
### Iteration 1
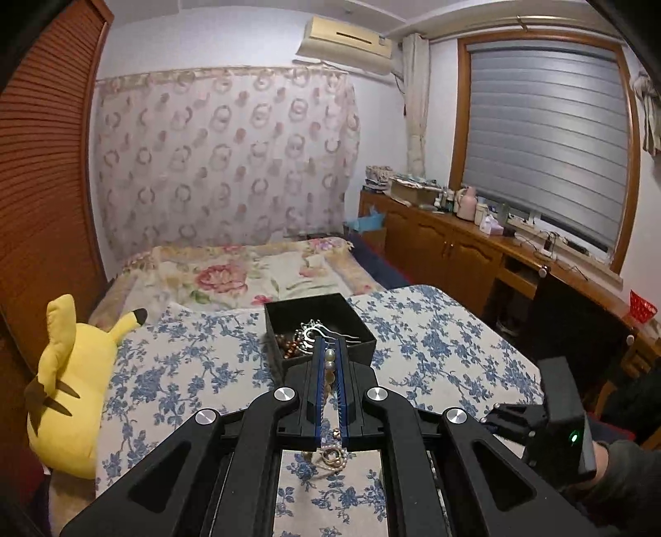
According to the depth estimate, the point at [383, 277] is 1.25 metres from the camera.
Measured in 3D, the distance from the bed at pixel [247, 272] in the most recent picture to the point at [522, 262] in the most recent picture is 1.42 metres.

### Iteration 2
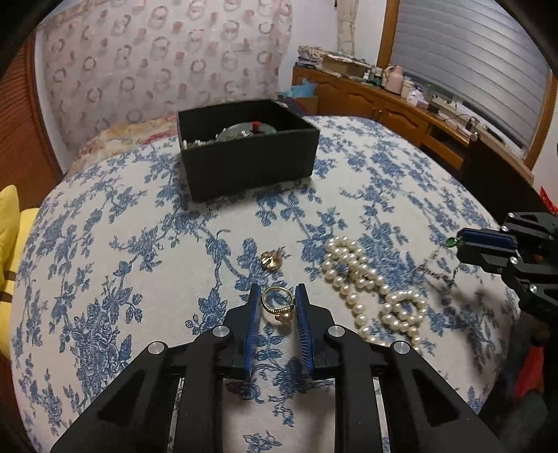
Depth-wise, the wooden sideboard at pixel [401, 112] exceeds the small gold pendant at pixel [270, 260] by 0.88 metres.
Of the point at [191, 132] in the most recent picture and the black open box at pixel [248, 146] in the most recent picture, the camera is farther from the point at [191, 132] in the most recent picture.
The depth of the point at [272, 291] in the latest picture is 0.14 metres.
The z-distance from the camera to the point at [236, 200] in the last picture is 0.19 metres.
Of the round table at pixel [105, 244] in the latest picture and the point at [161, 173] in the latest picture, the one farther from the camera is the point at [161, 173] in the latest picture.
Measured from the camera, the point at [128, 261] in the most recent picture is 0.14 metres away.
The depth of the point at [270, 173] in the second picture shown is 0.20 metres.
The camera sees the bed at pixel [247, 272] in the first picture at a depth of 1.18 metres.
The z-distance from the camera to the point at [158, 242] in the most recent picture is 0.16 metres.
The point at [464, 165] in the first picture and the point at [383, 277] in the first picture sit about 1.37 metres from each other.
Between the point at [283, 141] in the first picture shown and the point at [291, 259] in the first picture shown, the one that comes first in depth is the point at [291, 259] in the first picture shown.
